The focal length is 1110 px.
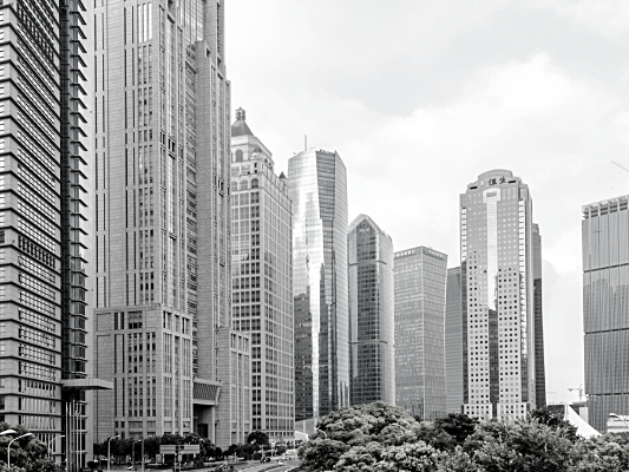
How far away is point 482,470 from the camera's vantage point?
61.1 m

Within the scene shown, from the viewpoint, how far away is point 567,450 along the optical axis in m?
64.5

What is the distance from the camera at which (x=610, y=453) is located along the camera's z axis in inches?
2947

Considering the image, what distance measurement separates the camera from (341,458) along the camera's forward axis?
73.2 metres

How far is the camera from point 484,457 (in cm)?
6096

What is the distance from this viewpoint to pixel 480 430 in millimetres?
76466

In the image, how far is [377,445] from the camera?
73.4m

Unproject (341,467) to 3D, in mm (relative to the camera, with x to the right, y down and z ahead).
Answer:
(1826, 15340, 73545)

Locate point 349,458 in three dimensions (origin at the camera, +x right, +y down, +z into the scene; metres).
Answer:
(2.37, 14.71, 73.53)

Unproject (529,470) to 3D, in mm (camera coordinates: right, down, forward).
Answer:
(11739, 12765, 60298)

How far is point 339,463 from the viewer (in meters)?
73.3

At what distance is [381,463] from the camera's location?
231ft
